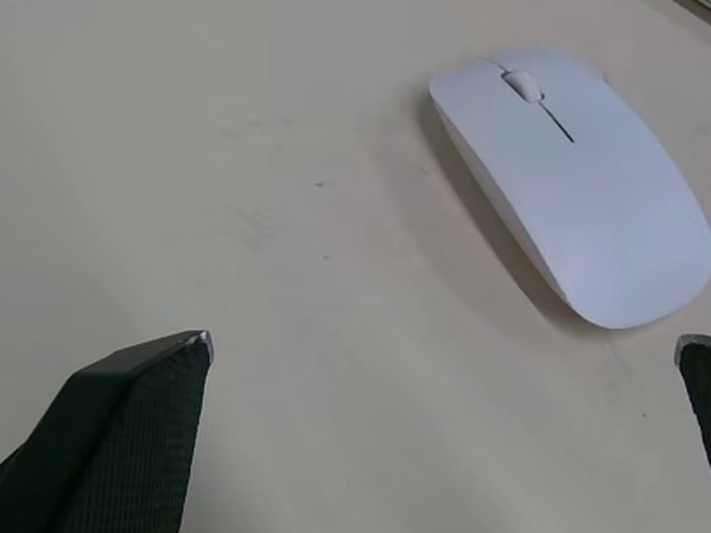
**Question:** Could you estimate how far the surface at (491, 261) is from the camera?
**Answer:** ~203 mm.

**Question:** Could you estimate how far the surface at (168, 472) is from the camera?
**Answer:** ~83 mm.

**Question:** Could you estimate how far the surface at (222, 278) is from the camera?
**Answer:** ~204 mm.

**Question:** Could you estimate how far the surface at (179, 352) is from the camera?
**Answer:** ~89 mm.

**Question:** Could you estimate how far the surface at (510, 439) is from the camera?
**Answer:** ~169 mm.

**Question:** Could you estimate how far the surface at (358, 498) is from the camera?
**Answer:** ~162 mm.

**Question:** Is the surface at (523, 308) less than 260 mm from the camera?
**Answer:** Yes.

